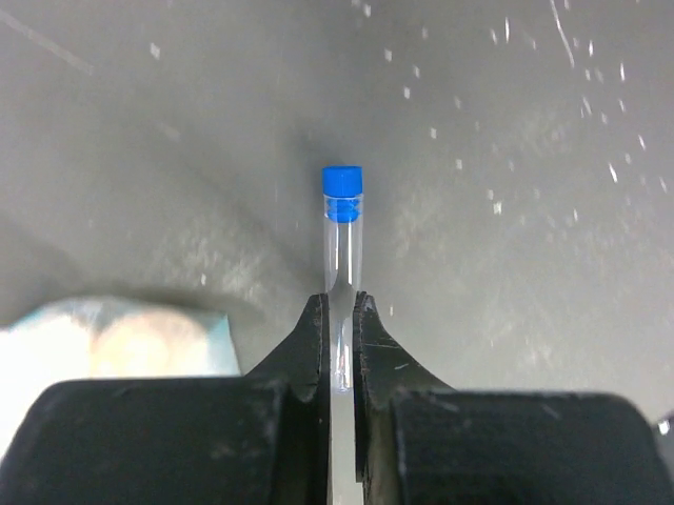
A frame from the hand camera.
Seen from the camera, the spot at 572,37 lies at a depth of 13 centimetres.
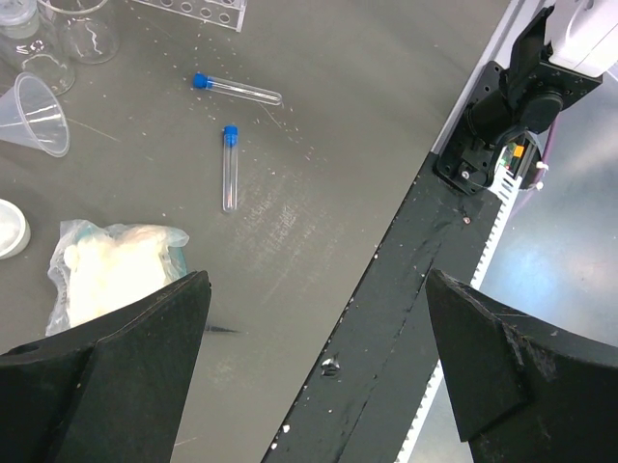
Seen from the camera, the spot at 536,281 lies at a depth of 46 centimetres.
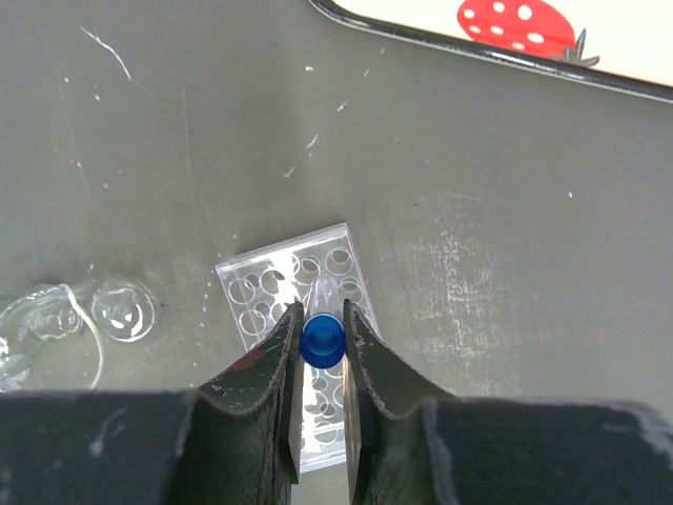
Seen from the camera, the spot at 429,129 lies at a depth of 24 centimetres.
